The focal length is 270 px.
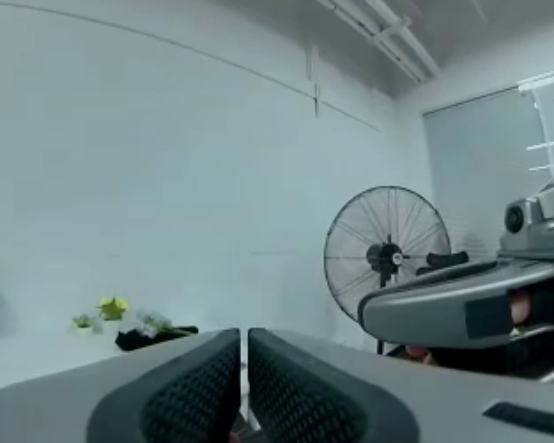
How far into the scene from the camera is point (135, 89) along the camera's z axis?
120.1cm

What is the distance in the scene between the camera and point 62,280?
0.946 m

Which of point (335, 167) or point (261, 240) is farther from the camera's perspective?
point (335, 167)

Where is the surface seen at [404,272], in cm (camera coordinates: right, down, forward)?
(82.5, 33.1, 167.8)

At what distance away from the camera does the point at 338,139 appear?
7.308 feet

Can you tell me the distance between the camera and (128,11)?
1.169 meters

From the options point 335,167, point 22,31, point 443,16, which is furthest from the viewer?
point 443,16

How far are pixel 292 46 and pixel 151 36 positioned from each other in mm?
1239

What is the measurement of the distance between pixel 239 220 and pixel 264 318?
614 mm

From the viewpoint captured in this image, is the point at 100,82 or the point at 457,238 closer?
the point at 100,82

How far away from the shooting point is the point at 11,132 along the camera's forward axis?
2.669 feet

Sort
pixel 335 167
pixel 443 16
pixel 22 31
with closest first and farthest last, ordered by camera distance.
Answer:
1. pixel 22 31
2. pixel 335 167
3. pixel 443 16

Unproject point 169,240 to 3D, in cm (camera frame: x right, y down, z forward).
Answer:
(-54.0, 9.9, 127.7)

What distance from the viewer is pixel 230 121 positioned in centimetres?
157.1

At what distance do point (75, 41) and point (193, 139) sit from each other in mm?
857

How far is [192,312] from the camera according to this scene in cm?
131.7

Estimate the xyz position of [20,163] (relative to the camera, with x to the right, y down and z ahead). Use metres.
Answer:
(-1.114, -0.235, 0.845)

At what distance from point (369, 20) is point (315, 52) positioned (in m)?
0.558

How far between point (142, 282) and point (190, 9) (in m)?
1.763

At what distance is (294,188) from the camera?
184.2 centimetres

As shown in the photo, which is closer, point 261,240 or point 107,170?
point 107,170

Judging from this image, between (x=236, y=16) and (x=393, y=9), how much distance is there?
2.051 m

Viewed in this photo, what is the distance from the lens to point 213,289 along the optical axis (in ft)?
4.608
